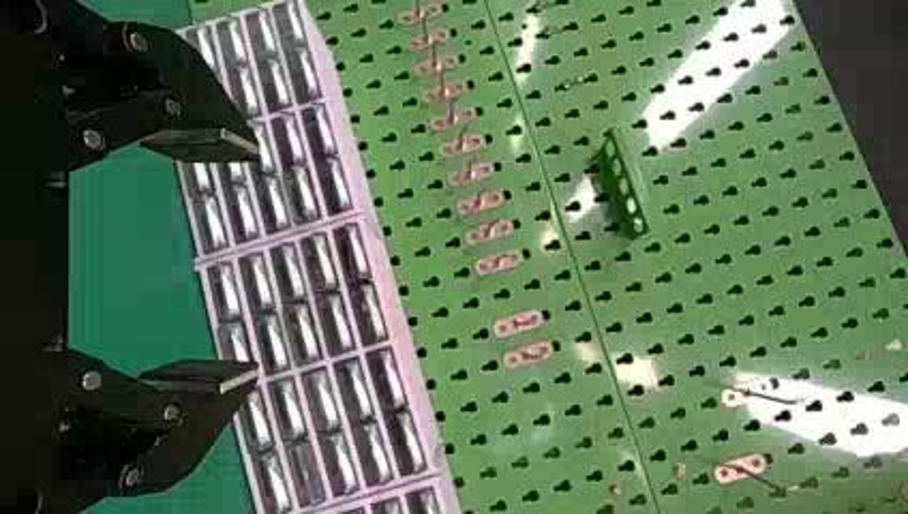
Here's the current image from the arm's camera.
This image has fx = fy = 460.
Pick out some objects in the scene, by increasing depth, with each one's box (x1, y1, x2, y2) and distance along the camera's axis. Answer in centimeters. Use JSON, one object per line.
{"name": "green pegboard panel", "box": [71, 0, 253, 514], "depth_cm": 46.4}
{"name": "green terminal block", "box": [595, 128, 651, 238], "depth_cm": 69.2}
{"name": "green pegboard panel", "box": [308, 0, 908, 514], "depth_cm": 71.8}

